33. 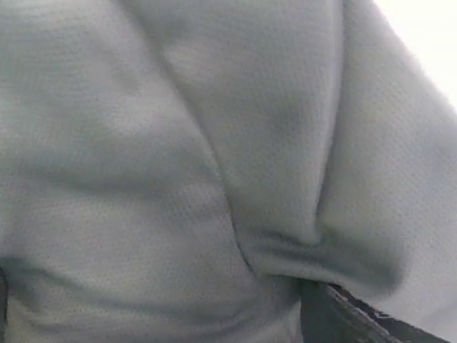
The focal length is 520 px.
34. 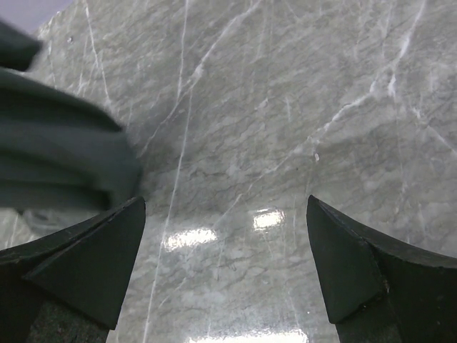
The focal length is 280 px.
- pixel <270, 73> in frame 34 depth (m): 0.306
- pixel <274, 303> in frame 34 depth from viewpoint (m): 0.251
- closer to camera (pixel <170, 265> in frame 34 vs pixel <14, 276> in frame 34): pixel <14, 276> in frame 34
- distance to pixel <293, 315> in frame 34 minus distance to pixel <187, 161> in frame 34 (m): -0.083
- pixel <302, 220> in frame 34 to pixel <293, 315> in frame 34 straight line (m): 0.083
